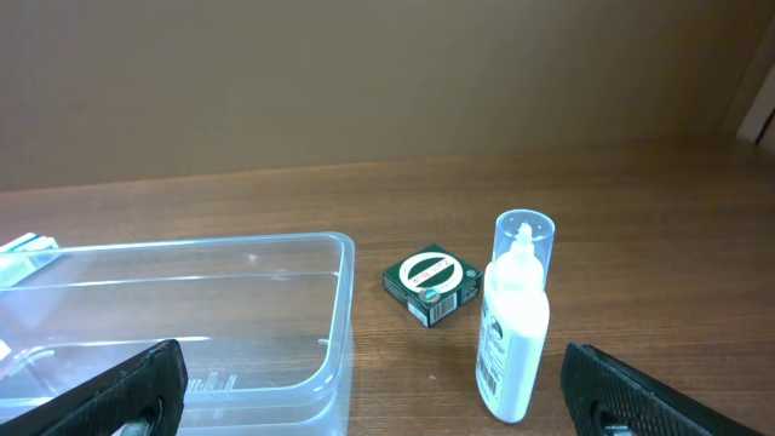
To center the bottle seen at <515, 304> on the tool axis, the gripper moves 71 mm right and 61 mm down.
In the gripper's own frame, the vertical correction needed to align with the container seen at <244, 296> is 157 mm down.
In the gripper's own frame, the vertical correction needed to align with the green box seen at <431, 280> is 120 mm down.
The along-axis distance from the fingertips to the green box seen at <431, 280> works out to 216 mm.
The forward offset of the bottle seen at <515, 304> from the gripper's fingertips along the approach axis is 103 mm.
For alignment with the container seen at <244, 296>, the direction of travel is left.
